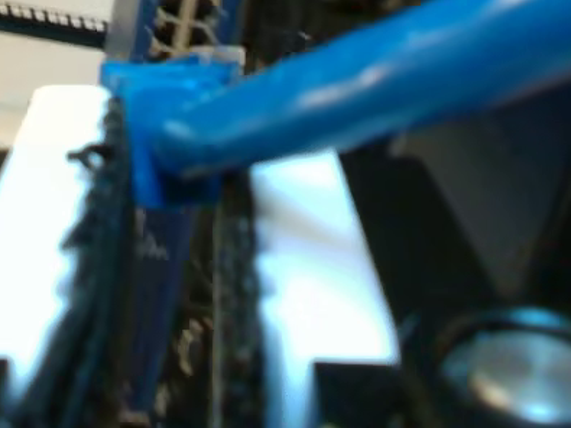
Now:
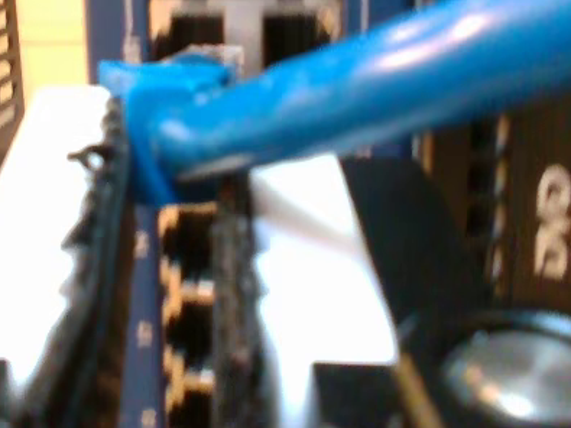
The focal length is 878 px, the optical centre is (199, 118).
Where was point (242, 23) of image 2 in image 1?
out of view
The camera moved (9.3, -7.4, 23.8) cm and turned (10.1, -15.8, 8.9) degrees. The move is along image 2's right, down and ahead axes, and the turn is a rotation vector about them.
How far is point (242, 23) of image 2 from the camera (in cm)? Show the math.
Same point in image 1: out of view, so can't triangulate
Depth ≈ 12.1 cm
